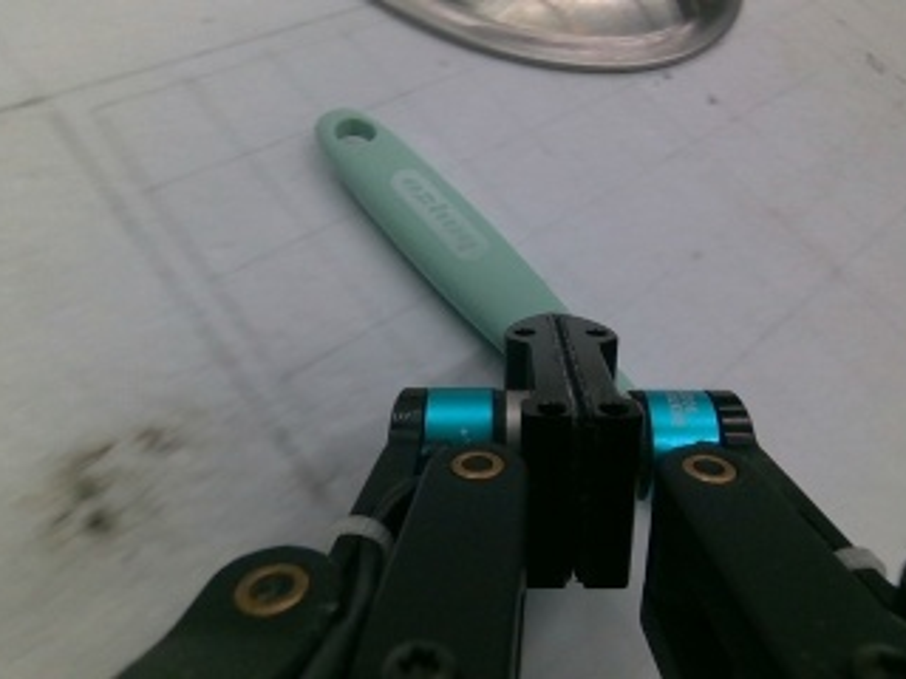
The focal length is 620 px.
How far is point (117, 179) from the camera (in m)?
0.12
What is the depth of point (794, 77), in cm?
18.6
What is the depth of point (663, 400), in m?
0.08
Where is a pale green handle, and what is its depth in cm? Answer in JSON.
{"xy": [457, 247], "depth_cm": 11.9}
